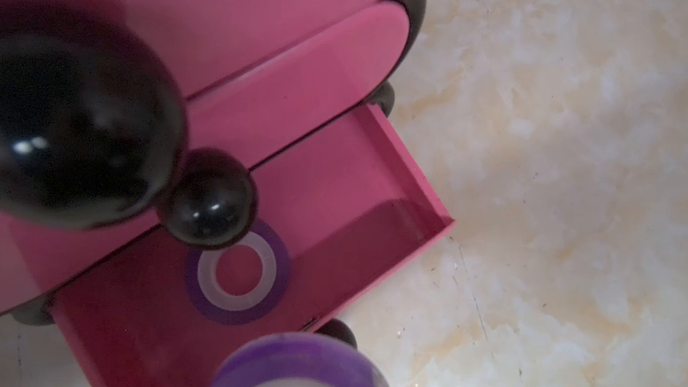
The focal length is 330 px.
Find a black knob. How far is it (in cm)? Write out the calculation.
Pixel: (49, 103)
Edge pixels: (11, 212), (81, 11)
Size in the image = √((81 − 11)² + (212 − 11)²) = 213 px
Real size ≈ 2.8 cm
Depth = focal length × real size / size in the image = 330 × 2.8 / 213 = 4.3 cm
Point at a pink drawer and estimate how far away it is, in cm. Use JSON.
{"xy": [353, 212], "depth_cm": 19.6}
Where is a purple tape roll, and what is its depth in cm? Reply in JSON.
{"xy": [286, 365], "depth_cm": 8.0}
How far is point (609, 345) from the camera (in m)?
0.208
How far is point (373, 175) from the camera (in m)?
0.199
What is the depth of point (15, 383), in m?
0.172
